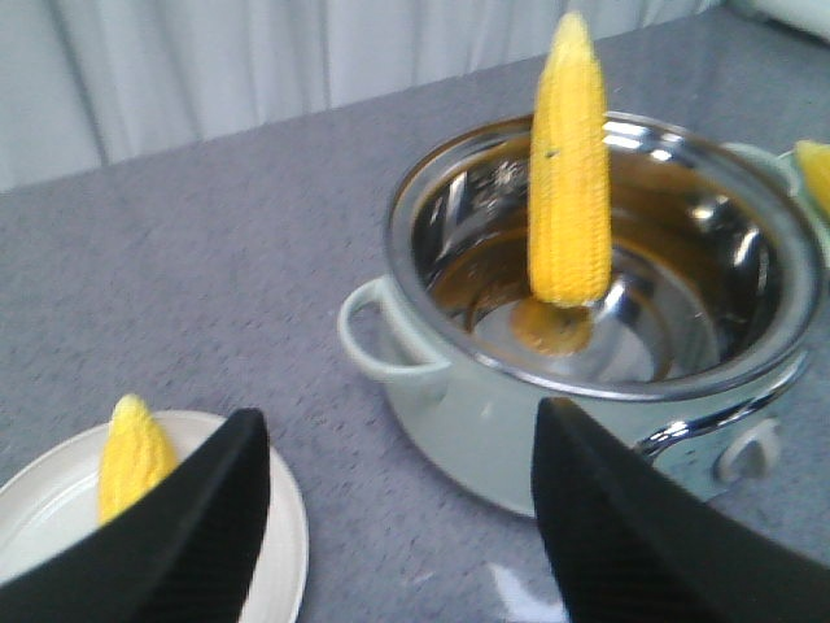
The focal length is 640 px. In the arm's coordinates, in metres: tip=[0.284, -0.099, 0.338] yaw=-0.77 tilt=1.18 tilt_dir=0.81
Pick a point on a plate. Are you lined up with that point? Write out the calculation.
Plate: pixel (47, 502)
Where the gripper would land, going straight down: below the image
Gap right in the image: about -0.210 m
Gap up in the image: about 0.122 m
Image right, in the arm's axes = (cos(yaw), sin(yaw)) = (cos(-0.77), sin(-0.77)) = (0.718, -0.696)
Image up, in the arm's axes = (-sin(yaw), cos(yaw)) = (0.696, 0.718)
Move = gap right * image right + gap up * image up = -0.210 * (0.718, -0.696) + 0.122 * (0.696, 0.718) = (-0.066, 0.234) m
Goal = tip + move = (0.284, -0.099) + (-0.066, 0.234) = (0.218, 0.135) m
Length of the move = sqrt((-0.066)^2 + 0.234^2) = 0.243 m
Lined up (within 0.02 m)? 0.243 >= 0.02, so no
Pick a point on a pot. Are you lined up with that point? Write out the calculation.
Pot: pixel (678, 360)
Where the gripper would land, going straight down: below the image
Gap right in the image: about 0.177 m
Gap up in the image: about 0.190 m
Image right, in the arm's axes = (cos(yaw), sin(yaw)) = (cos(-0.77), sin(-0.77)) = (0.718, -0.696)
Image up, in the arm's axes = (-sin(yaw), cos(yaw)) = (0.696, 0.718)
Move = gap right * image right + gap up * image up = 0.177 * (0.718, -0.696) + 0.190 * (0.696, 0.718) = (0.259, 0.013) m
Goal = tip + move = (0.284, -0.099) + (0.259, 0.013) = (0.543, -0.086) m
Length of the move = sqrt(0.259^2 + 0.013^2) = 0.259 m
Lined up (within 0.02 m)? 0.259 >= 0.02, so no
